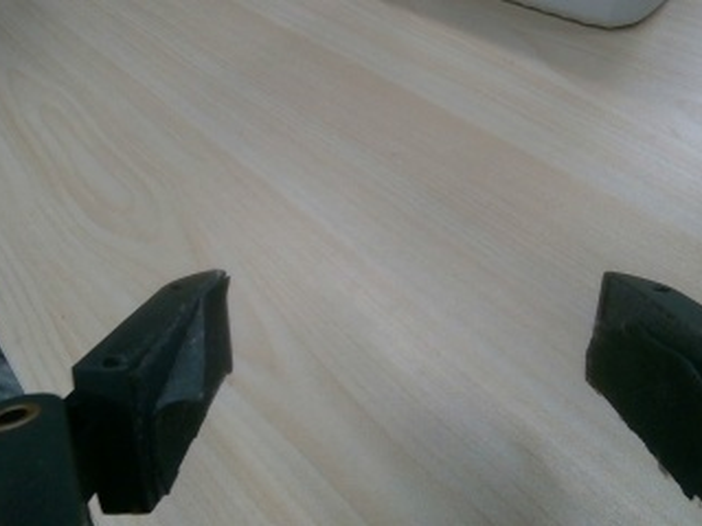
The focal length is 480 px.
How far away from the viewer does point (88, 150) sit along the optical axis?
0.735ft

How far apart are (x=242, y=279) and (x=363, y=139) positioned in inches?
3.18

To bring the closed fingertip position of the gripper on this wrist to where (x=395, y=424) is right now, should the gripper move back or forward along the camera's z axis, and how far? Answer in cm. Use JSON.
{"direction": "forward", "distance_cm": 2.5}

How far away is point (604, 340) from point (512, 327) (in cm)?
5.7

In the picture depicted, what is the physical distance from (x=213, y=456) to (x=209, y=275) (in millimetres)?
70

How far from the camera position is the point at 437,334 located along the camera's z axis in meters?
0.15

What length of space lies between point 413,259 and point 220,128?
116 millimetres

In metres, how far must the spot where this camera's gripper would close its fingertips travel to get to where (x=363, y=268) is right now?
0.06

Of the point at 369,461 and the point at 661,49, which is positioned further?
the point at 661,49

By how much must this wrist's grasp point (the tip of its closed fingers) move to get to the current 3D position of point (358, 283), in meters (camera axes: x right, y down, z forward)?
(-0.009, -0.001, 0.053)

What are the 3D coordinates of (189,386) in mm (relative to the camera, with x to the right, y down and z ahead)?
(-27, 21, 81)

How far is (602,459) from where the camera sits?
4.91 inches

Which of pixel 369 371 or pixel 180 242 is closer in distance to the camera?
pixel 369 371

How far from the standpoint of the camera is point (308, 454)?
0.14 meters

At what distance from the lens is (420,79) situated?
223 millimetres

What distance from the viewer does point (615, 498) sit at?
0.12 m

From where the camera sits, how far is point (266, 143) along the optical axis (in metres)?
0.21

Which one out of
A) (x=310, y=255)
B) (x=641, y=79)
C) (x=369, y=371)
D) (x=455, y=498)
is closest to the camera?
(x=455, y=498)

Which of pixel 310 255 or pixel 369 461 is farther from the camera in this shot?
pixel 310 255

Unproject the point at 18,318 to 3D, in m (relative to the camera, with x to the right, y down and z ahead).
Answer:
(-0.121, 0.020, 0.175)

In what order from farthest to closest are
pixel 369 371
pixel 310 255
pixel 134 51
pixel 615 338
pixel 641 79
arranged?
pixel 134 51 > pixel 641 79 > pixel 310 255 > pixel 369 371 > pixel 615 338

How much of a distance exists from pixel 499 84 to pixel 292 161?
0.10m

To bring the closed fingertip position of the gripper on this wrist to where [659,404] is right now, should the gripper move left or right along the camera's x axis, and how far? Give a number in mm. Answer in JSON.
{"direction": "right", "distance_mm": 39}

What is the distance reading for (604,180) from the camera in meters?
0.18

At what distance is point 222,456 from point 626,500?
11.0 centimetres

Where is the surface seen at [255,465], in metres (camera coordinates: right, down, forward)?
(-0.027, 0.058, 0.136)

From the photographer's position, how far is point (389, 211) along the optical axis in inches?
7.11
